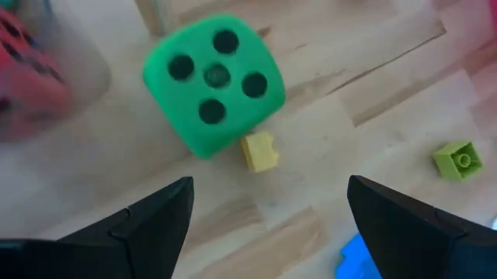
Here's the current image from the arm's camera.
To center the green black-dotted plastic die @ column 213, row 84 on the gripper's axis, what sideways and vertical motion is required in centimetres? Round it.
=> 3 cm to the left and 4 cm up
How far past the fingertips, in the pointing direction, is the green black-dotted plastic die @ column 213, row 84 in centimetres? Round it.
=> 6 cm
